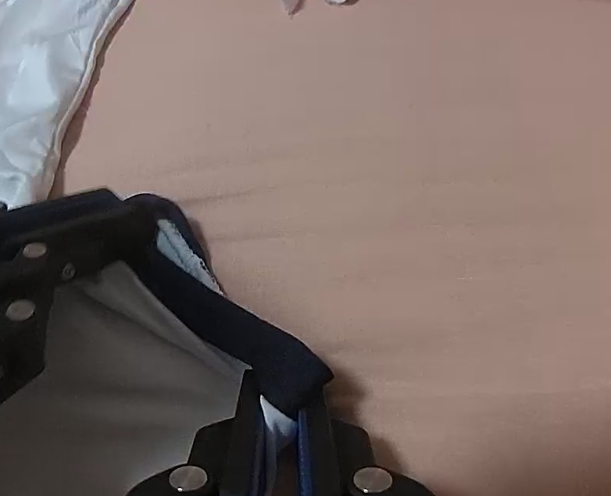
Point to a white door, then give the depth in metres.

not in view

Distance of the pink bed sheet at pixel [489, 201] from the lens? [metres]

0.158 meters

